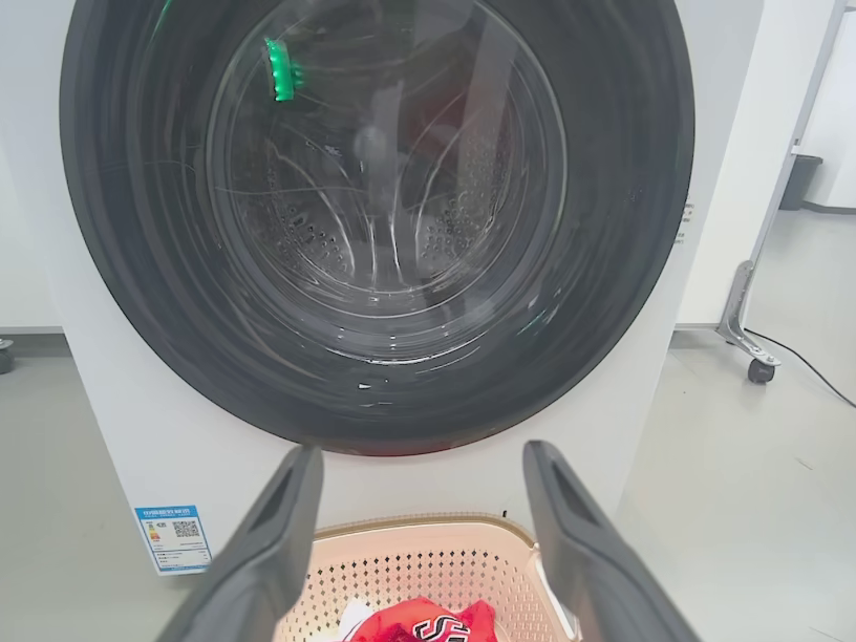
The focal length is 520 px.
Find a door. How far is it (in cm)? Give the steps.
Position in the image: (634, 209)
Edge pixels: (80, 228), (678, 228)
Size in the image = 678 - 80 = 598 px
Physical size ≈ 46.2 cm
Distance = focal length * physical size / size in the image = 520 * 46.2 / 598 = 40.2 cm
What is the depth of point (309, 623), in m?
0.531
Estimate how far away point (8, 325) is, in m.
0.951
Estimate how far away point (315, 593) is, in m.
0.528
